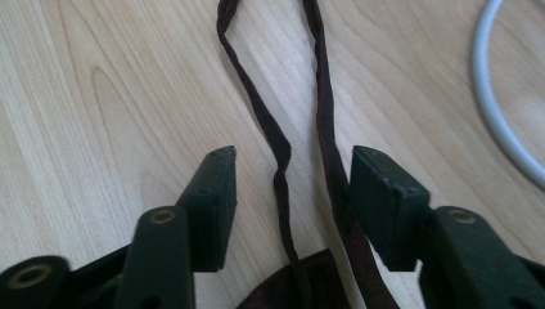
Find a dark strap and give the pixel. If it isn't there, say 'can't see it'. [321, 122]
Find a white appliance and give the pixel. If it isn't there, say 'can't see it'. can't see it
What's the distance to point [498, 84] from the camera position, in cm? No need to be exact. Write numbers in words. Twelve centimetres
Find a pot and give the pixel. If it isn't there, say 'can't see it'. can't see it
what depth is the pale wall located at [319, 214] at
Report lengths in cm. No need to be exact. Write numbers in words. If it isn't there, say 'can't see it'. can't see it
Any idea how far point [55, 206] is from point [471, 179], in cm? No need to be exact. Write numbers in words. Eighteen centimetres
